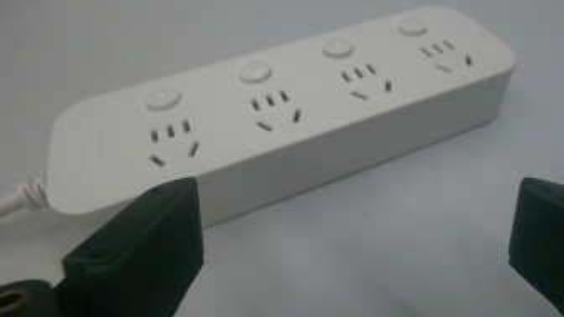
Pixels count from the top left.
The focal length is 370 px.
(1) how long is the power strip at <267, 123> actually, not in the image
A. 92.6 cm
B. 19.6 cm
C. 42.6 cm
D. 9.0 cm
Solution: B
